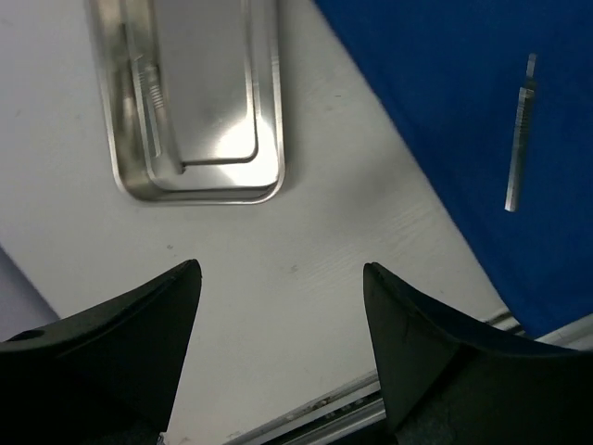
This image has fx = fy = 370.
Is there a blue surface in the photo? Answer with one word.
Yes
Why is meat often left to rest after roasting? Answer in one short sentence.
Resting helps the meat keep its juices when it is cut.
Find the distance between the spot at (x=121, y=371) and the camera.
0.084 m.
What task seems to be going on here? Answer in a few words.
Picking up or sorting thin instruments
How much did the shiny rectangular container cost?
The photo doesn't show its price, so I can't tell.
What's the camera's distance to the spot at (x=577, y=288)?
0.319 m from the camera.
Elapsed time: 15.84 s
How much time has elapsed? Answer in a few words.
15.84 seconds
